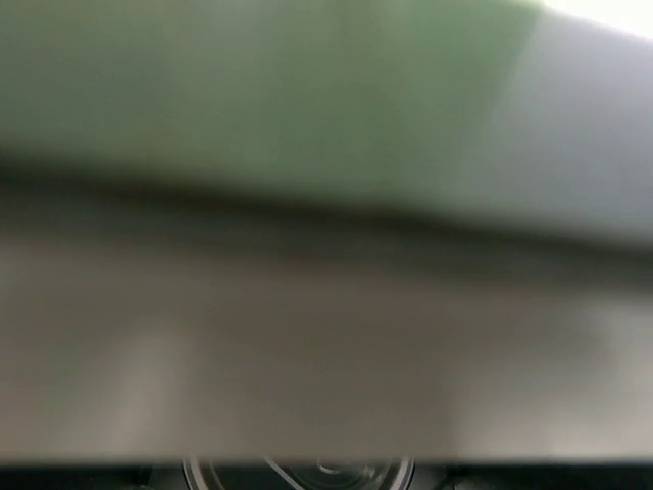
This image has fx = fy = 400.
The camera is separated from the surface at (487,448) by 2.2 in.
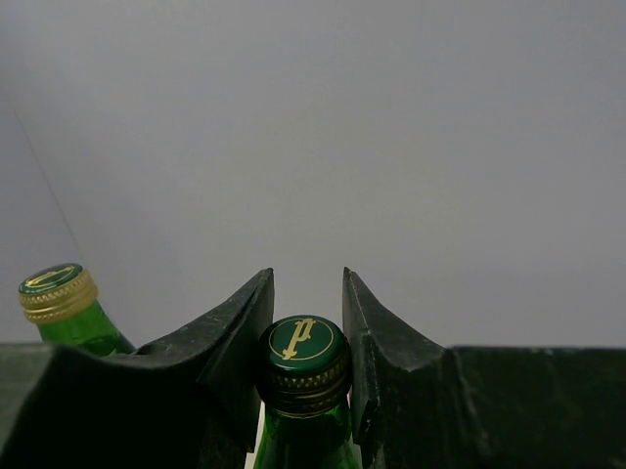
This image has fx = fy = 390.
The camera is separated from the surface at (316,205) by 17.0 in.
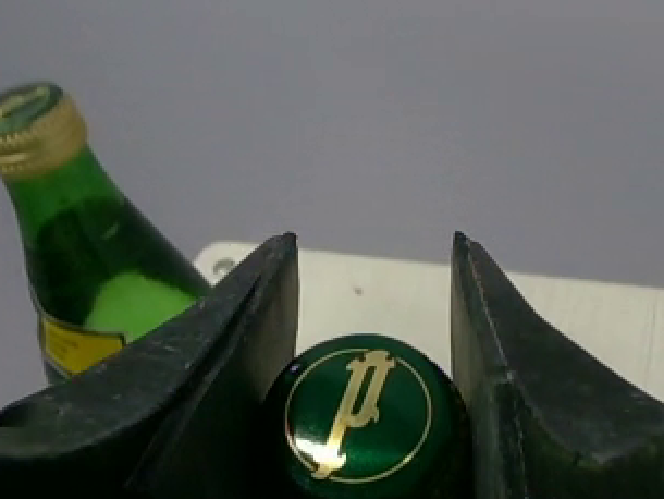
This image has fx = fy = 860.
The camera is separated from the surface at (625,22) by 17.1 in.
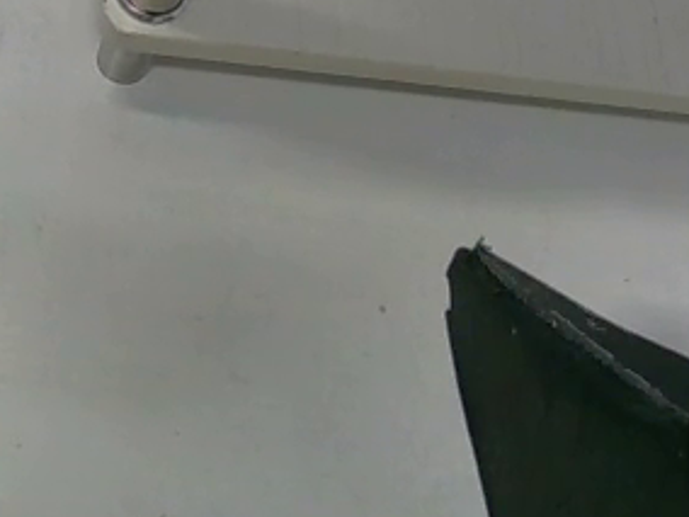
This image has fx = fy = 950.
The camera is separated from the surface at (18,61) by 15.9 in.
